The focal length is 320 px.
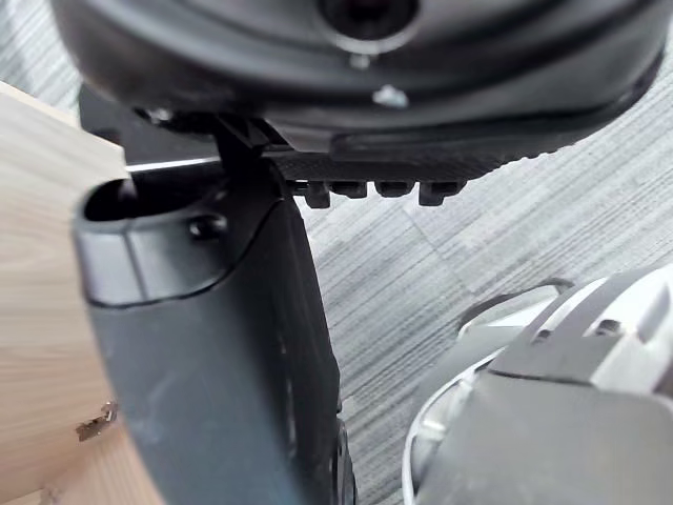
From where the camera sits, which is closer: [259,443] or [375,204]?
[259,443]

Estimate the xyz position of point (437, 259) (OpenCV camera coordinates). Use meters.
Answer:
(0.179, 0.003, 0.601)

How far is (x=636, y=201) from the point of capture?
0.508m

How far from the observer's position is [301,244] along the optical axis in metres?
0.067

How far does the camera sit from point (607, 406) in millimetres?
123

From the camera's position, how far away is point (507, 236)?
566mm

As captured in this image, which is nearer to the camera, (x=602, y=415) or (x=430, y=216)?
(x=602, y=415)

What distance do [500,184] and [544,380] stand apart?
1.622 ft

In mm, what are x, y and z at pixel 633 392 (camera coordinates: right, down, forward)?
(111, 51, 120)

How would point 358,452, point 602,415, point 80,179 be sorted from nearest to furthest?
point 602,415 → point 80,179 → point 358,452

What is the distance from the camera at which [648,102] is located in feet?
1.703

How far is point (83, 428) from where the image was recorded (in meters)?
0.507

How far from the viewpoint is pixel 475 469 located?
153 mm

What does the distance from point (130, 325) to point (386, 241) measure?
60.8 centimetres

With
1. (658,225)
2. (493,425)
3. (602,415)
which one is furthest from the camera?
(658,225)

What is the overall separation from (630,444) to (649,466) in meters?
0.011

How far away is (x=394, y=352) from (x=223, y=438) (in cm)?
59.1

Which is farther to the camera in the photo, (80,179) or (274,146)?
(80,179)

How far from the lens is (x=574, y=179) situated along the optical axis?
1.779 ft

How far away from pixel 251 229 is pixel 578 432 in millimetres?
149

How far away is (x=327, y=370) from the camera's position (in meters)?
0.072

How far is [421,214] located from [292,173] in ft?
1.861

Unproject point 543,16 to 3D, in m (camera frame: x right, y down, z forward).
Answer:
(0.025, -0.030, 0.039)
